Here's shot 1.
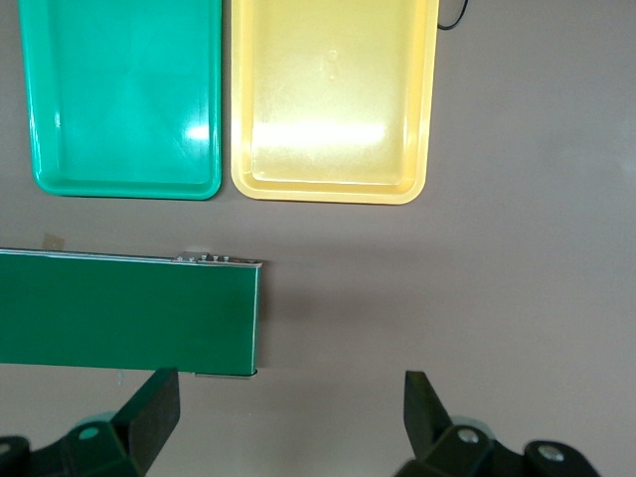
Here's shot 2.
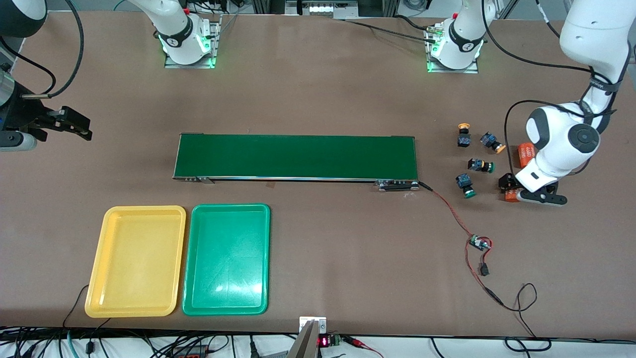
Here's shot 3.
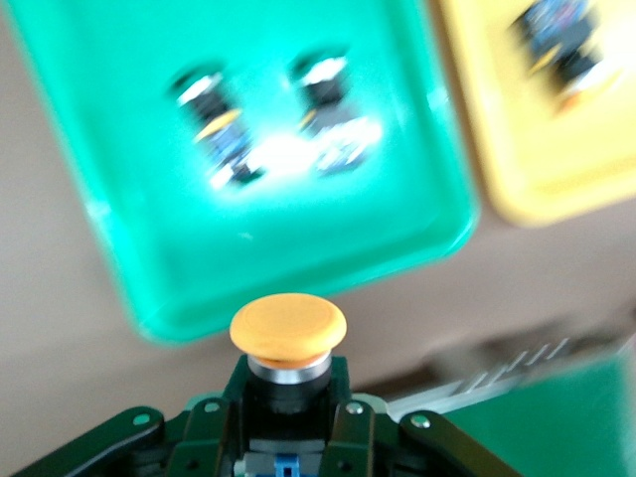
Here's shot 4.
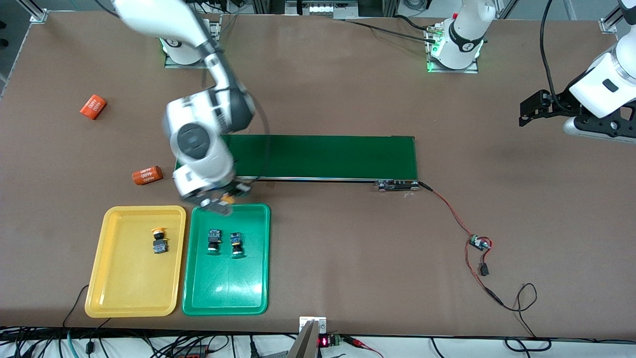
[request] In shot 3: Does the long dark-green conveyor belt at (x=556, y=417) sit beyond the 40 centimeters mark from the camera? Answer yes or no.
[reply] no
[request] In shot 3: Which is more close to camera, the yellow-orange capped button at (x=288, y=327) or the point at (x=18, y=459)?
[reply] The nearer one is the yellow-orange capped button at (x=288, y=327).
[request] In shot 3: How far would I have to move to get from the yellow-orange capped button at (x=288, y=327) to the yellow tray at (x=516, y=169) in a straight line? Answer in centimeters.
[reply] 25.0 centimeters or so.
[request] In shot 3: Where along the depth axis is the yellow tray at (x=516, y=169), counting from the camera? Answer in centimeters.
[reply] Approximately 29.4 centimeters.
